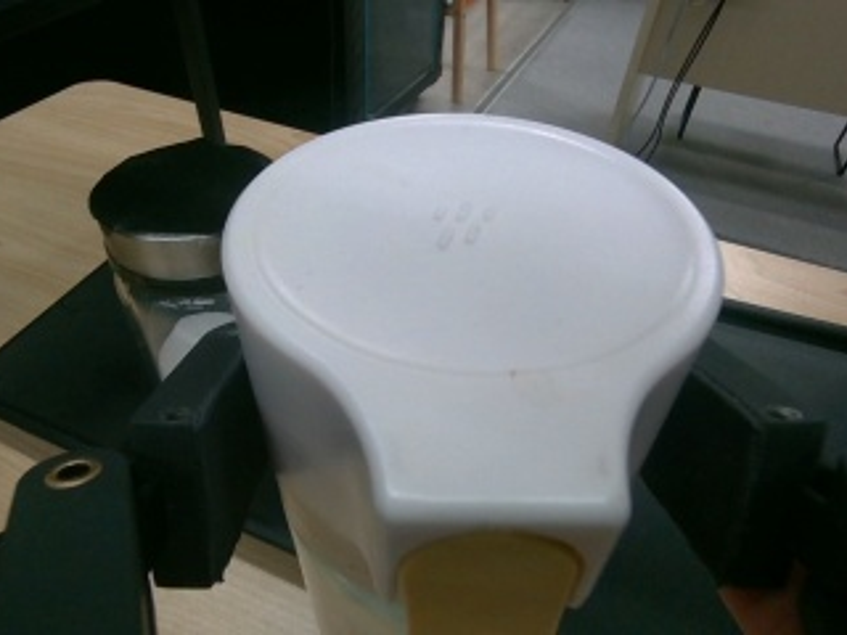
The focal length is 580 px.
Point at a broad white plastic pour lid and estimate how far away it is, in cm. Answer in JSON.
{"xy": [472, 263], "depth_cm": 5.6}
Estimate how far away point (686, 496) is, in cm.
7.4
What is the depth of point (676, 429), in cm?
7.5
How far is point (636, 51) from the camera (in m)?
1.28
